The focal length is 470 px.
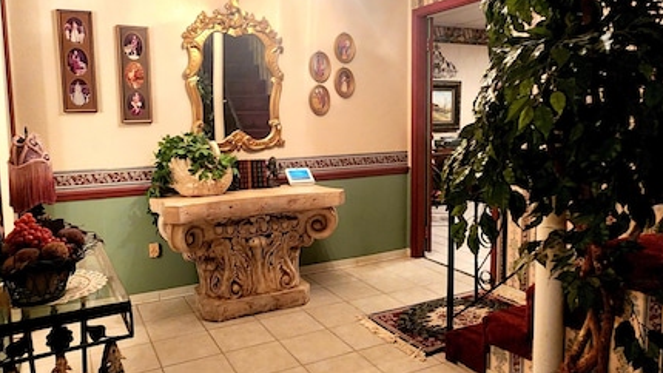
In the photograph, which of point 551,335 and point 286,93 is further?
point 286,93

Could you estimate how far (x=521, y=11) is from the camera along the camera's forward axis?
130 cm

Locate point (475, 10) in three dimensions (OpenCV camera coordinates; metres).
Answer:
(1.61, -1.99, 5.27)

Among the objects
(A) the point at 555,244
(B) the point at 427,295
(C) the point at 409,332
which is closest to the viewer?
(A) the point at 555,244

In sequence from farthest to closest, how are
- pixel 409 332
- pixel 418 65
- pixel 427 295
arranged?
pixel 418 65, pixel 427 295, pixel 409 332

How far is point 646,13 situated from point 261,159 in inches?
119

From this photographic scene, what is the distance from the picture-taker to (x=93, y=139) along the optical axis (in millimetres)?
3342

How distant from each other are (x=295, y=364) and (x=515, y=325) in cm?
121

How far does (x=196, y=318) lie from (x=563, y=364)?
7.98 feet

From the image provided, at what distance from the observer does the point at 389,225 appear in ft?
15.6

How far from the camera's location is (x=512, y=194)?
4.38 ft

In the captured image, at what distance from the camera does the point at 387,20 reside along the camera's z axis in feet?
14.7

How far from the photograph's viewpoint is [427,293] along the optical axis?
12.6 ft

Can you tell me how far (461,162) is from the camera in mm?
1502

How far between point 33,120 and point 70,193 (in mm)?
565

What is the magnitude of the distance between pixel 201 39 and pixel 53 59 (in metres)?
1.07

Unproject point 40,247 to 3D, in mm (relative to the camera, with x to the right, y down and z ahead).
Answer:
(-939, 196, 1472)

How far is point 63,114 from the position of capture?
324cm

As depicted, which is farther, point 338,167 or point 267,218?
point 338,167

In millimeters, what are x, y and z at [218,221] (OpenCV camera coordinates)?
(-782, 235, 3195)

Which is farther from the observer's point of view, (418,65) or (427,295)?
(418,65)

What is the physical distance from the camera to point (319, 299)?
12.2ft

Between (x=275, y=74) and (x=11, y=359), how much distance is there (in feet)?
9.77
